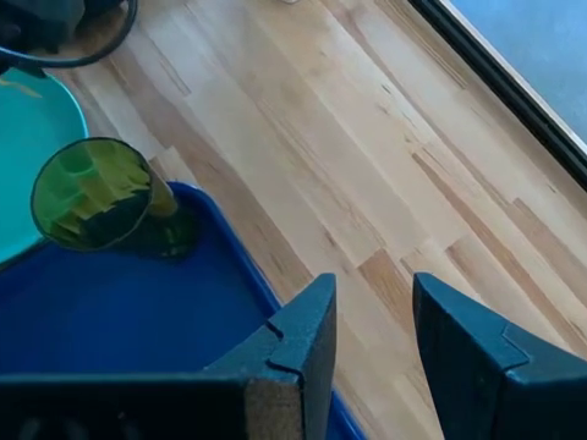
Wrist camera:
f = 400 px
From the fingertips, the distance to the tray seen at (77,312) comes to 0.44m.
